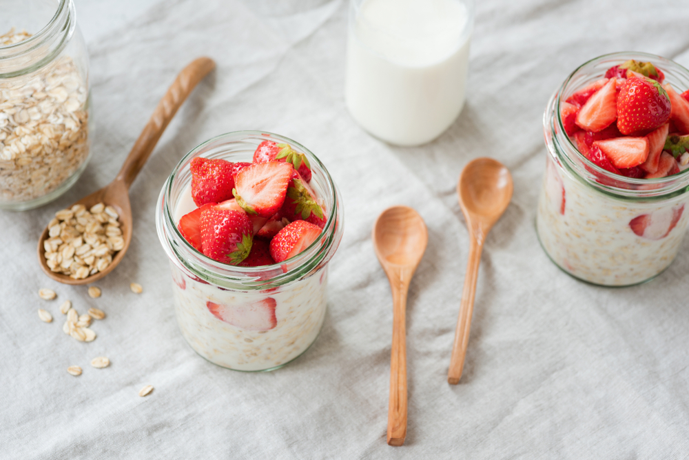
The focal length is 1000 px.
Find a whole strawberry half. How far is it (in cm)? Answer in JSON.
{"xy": [263, 187], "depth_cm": 49.3}
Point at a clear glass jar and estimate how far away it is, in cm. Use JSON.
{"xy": [247, 284], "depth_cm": 49.8}
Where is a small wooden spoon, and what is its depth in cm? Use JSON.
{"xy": [399, 270], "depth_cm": 61.1}
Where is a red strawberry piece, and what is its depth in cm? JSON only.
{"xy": [247, 314], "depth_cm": 52.3}
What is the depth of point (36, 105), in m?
0.58
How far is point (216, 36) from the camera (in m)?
0.71
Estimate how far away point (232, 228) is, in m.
0.48
